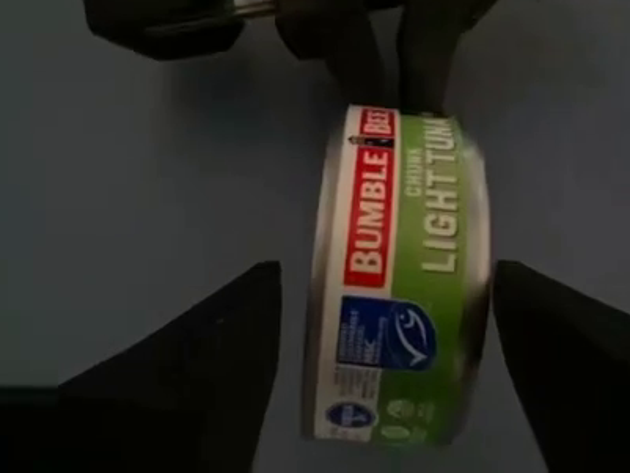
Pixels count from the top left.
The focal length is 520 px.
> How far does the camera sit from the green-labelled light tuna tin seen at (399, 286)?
I'd estimate 9.3 centimeters.
